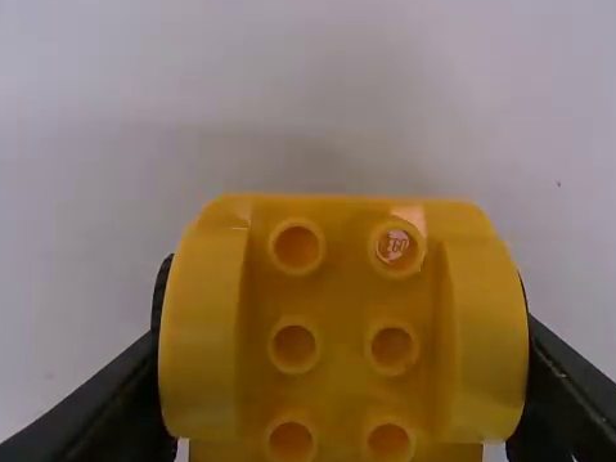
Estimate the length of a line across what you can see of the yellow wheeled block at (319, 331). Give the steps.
Physical size: about 5.3 cm
Endpoints: (161, 331), (526, 331)
Apparent size = 526 - 161 = 365 px
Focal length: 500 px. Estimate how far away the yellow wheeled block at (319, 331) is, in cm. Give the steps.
Depth = focal length * physical size / apparent size = 500 * 5.3 / 365 = 7.3 cm
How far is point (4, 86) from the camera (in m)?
0.12
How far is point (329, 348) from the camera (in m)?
0.08
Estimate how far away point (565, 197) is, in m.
0.12
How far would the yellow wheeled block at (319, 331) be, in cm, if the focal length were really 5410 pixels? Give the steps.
Depth = focal length * physical size / apparent size = 5410 * 5.3 / 365 = 78.6 cm
